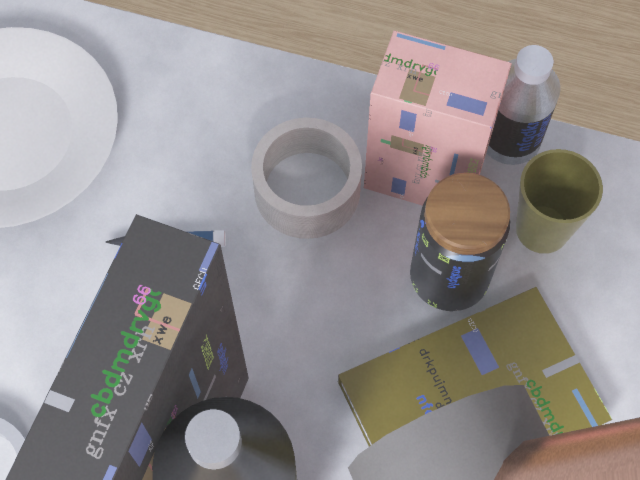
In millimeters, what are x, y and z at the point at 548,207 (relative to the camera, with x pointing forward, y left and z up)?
(1016, -205, 29)

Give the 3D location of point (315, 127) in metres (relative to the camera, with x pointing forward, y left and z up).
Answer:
(0.998, 0.004, 0.099)

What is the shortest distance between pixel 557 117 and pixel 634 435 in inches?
54.15

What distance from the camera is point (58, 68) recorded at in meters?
1.066

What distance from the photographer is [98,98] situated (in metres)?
1.048

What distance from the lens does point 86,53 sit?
1.061 m

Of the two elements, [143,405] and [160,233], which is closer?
[143,405]

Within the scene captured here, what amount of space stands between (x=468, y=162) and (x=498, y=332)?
0.479 feet

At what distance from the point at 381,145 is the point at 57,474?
0.423 m

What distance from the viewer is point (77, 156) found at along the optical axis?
3.382ft

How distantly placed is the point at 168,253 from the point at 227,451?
0.441 ft

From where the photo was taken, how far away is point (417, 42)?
2.925 feet

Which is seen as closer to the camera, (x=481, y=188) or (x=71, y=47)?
(x=481, y=188)

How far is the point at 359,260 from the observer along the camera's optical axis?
1000mm

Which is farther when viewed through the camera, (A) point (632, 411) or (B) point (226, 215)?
(B) point (226, 215)

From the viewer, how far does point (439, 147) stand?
915 mm

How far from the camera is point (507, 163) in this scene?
1.036 m
